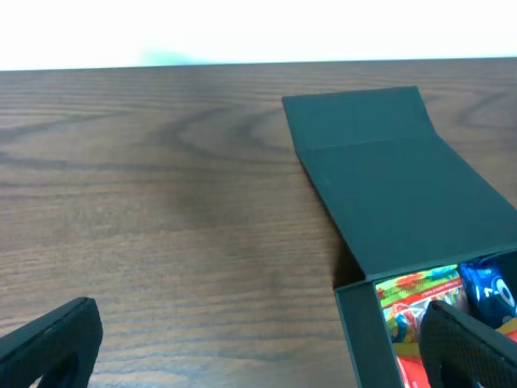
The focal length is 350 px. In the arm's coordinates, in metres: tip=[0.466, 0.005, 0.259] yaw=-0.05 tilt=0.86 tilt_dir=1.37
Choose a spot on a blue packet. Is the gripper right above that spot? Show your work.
Blue packet: pixel (490, 298)
Going straight down, the gripper lands at: (209, 331)
Error right in the image ~ 0.281 m
Error up in the image ~ 0.033 m
Image right, in the arm's axes = (cos(yaw), sin(yaw)) = (cos(-0.05), sin(-0.05)) = (0.999, -0.050)
Image up, in the arm's axes = (-sin(yaw), cos(yaw)) = (0.050, 0.999)
Move = error right * image right + error up * image up = 0.281 * (0.999, -0.050) + 0.033 * (0.050, 0.999) = (0.282, 0.019) m
Goal = tip + move = (0.466, 0.005) + (0.282, 0.019) = (0.748, 0.024) m
Length of the move = sqrt(0.282**2 + 0.019**2) = 0.283 m
Lined up (within 0.02 m)? 0.283 >= 0.02, so no
